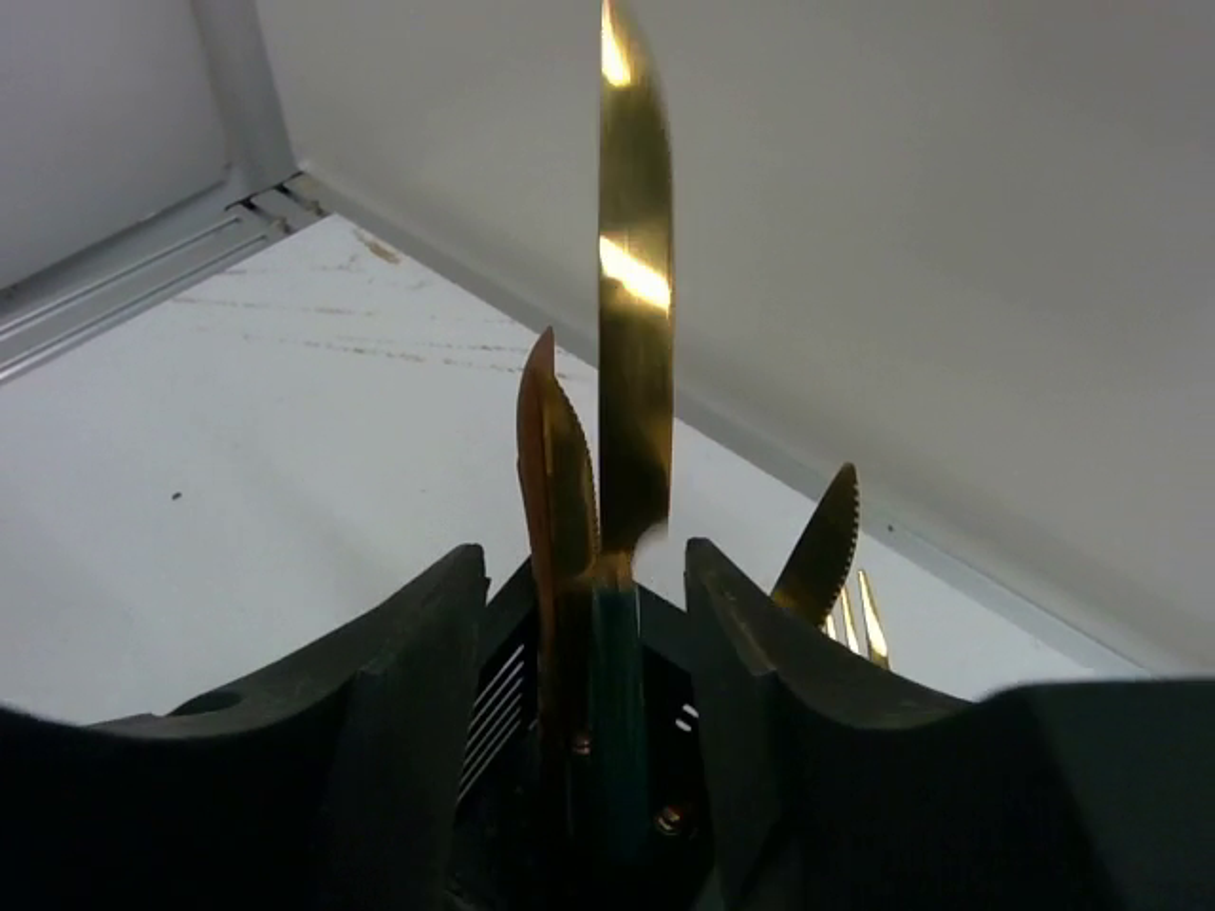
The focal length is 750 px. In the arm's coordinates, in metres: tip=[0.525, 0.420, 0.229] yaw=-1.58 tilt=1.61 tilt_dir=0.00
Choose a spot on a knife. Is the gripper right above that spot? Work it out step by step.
Knife: at (811, 579)
Spot straight below the gripper: (558, 730)
Gap right in the picture ≈ 0.056 m
Gap up in the picture ≈ 0.014 m
Picture right, in the arm's axes = (cos(yaw), sin(yaw)) = (cos(-1.58), sin(-1.58)) = (-0.009, -1.000)
Picture up, in the arm's axes = (-sin(yaw), cos(yaw)) = (1.000, -0.009)
Move = gap right × picture right + gap up × picture up = 0.056 × (-0.009, -1.000) + 0.014 × (1.000, -0.009) = (0.013, -0.056) m
Target = tip + move = (0.525, 0.420) + (0.013, -0.056) = (0.538, 0.364) m
Length of the move = √(0.013² + (-0.056)²) = 0.057 m
Lined up (within 0.02 m)? 0.057 ≥ 0.02, so no
